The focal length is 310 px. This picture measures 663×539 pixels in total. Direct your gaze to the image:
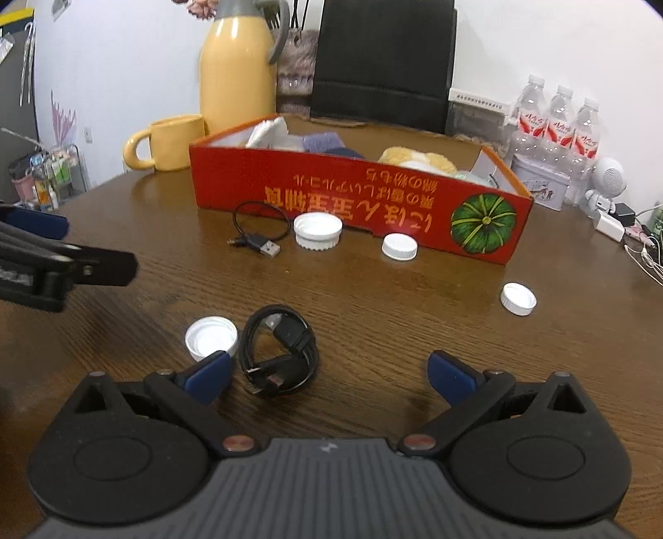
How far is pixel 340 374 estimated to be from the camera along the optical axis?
161 mm

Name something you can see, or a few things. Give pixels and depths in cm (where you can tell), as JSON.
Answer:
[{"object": "shallow red cardboard box", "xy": [356, 199], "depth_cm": 26.1}, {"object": "smaller white cap", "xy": [399, 247], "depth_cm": 25.1}, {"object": "large ribbed white cap", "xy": [318, 230], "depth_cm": 25.1}, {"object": "brown wood-grain table", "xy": [373, 315], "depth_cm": 19.8}, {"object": "thin black USB cable", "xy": [258, 234]}, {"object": "upturned white cap", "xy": [211, 338], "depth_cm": 16.1}]

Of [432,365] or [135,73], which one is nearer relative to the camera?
[432,365]

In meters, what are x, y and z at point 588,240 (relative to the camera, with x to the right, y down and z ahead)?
(0.389, -0.057, 0.345)

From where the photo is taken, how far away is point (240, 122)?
1.486ft

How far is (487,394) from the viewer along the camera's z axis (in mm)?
72

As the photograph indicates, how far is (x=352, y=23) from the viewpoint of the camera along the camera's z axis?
0.42 m

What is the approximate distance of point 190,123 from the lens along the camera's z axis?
1.303ft

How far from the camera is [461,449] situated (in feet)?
0.17

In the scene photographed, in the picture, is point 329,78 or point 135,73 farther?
point 135,73

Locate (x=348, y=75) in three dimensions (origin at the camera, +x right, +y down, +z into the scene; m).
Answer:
(0.033, -0.374, 0.483)

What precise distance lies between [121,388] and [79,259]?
2.69 inches

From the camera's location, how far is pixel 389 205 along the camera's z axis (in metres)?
0.26

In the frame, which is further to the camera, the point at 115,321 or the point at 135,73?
the point at 135,73

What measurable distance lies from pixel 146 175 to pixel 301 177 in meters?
0.32

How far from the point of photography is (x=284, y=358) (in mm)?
145

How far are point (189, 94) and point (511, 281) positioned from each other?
38.45 inches

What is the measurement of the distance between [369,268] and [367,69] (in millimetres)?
431
